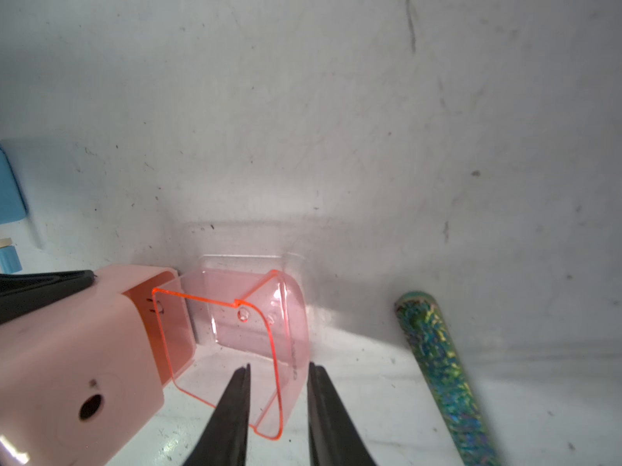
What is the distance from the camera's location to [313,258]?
0.109 meters

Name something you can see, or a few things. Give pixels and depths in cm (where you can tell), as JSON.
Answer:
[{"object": "glittery green pencil", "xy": [442, 362], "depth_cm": 10.0}, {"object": "clear pink tray", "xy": [260, 322]}]

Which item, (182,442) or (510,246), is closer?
(510,246)

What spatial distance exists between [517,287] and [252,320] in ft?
0.341

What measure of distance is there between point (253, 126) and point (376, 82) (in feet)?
0.151

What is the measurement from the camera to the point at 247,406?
0.287ft

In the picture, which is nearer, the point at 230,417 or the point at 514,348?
the point at 230,417

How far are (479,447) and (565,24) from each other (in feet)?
0.408

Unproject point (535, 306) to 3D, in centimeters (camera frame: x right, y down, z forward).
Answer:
(6.8, 2.1, 9.0)

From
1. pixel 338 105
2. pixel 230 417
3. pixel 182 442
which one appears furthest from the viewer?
pixel 182 442

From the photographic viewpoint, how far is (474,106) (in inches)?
3.16

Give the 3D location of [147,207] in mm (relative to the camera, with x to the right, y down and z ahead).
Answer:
(-88, -13, 130)

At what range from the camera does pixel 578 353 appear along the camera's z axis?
0.296 ft

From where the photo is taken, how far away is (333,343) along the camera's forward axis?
11.9cm

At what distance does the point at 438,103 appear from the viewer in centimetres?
8.2

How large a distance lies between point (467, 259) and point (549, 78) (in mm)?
49

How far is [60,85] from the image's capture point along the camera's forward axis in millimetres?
128

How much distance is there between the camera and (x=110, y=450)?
0.092m
